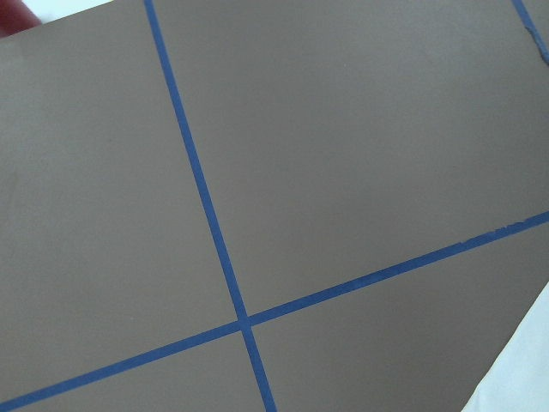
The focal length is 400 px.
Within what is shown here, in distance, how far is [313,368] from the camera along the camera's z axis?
0.39 metres

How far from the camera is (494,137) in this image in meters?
0.42

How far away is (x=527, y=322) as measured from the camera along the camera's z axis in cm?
38.8

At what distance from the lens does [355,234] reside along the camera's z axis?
0.41 meters

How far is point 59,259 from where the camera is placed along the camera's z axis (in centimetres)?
42.0

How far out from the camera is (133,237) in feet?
1.38

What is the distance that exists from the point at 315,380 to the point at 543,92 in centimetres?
39.0

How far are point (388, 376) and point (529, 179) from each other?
24.9 centimetres

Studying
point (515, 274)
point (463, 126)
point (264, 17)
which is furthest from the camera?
point (264, 17)

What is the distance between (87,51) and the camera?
46.5 centimetres

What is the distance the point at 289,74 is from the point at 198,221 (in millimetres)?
192

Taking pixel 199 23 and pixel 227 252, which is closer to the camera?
pixel 227 252

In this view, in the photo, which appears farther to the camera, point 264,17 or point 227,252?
point 264,17

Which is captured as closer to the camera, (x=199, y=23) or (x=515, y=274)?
(x=515, y=274)

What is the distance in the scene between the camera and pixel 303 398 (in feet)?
1.26

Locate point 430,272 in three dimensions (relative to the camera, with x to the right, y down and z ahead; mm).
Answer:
(156, 65, 401)

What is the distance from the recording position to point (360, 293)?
0.40 m

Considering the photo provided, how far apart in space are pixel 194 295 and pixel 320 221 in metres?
0.15

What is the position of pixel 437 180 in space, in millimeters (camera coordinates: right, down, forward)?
(171, -29, 418)

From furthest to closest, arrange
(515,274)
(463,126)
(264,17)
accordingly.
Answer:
(264,17) → (463,126) → (515,274)

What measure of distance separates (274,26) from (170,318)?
0.34 metres

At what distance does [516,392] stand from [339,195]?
252 mm

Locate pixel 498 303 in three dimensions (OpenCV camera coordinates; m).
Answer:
(0.221, 0.094, 0.393)
